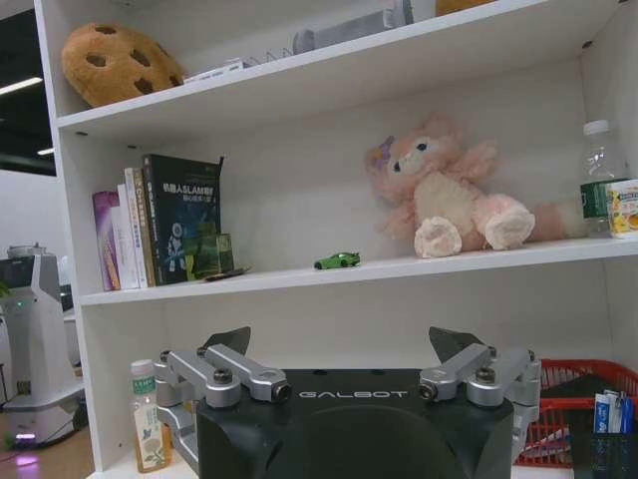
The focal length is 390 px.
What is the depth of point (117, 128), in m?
0.795
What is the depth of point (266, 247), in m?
0.899
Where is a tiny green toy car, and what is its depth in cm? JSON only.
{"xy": [336, 259], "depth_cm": 65.9}
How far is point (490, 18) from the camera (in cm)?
53.3
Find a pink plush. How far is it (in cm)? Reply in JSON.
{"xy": [444, 196], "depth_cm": 67.6}
